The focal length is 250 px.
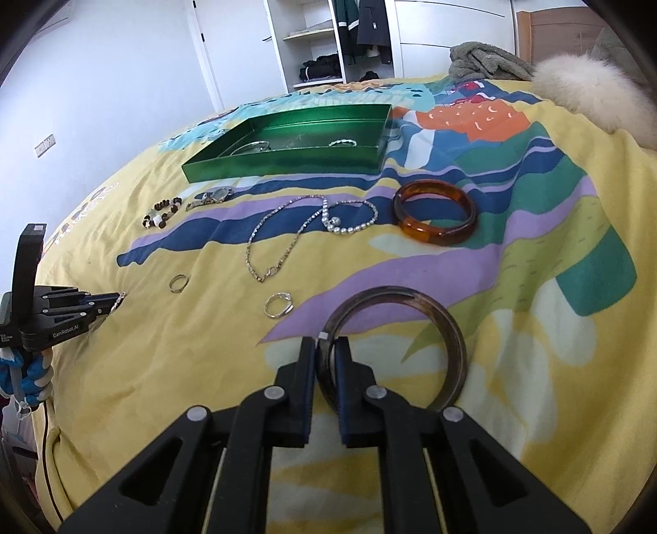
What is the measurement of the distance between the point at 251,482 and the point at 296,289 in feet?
0.445

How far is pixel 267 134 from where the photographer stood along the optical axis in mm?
427

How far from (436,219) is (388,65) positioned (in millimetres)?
1766

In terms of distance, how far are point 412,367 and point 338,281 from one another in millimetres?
75

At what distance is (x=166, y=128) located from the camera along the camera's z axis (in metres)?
1.618

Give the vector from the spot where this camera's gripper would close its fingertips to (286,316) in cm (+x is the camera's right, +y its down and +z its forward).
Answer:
(-2.5, -1.1, 2.7)

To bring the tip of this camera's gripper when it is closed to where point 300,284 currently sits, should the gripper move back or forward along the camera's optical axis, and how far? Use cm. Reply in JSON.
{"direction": "forward", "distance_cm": 4.5}

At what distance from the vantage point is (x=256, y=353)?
14.2 centimetres

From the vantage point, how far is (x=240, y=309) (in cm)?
16.8

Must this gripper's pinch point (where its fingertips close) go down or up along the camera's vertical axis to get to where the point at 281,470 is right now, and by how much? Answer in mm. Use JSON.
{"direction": "down", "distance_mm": 56}

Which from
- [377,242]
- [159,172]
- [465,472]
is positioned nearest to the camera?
[465,472]

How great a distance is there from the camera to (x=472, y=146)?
233mm

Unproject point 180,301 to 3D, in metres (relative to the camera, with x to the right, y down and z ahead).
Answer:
(-0.121, 0.021, 0.187)

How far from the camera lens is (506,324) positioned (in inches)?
4.27

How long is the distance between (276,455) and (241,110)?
0.953 m

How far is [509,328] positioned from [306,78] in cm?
190.2

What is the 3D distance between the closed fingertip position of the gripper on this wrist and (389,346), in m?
0.034

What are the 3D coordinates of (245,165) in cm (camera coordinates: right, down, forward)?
(-10.5, -14.6, 29.8)

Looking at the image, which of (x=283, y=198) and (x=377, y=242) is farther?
(x=283, y=198)

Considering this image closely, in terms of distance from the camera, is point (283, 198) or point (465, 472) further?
point (283, 198)

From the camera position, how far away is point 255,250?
0.685ft

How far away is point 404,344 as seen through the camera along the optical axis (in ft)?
0.419

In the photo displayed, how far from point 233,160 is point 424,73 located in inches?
54.88

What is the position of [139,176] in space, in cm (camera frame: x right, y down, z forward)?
(-49.5, -26.8, 49.8)

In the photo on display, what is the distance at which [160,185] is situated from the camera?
37.8cm

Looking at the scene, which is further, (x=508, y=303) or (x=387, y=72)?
(x=387, y=72)

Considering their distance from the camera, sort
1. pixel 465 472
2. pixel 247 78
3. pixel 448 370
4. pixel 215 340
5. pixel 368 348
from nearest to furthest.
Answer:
1. pixel 465 472
2. pixel 448 370
3. pixel 368 348
4. pixel 215 340
5. pixel 247 78
